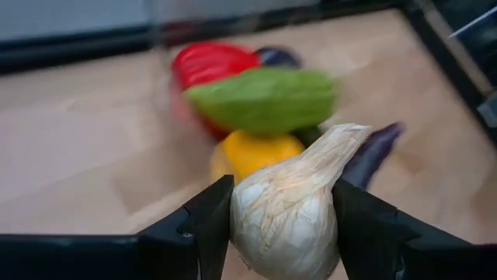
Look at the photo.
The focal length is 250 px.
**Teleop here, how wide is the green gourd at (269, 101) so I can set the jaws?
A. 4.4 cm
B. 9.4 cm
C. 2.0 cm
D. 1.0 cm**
A.

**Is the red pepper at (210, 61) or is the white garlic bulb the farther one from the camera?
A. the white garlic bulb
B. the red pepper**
B.

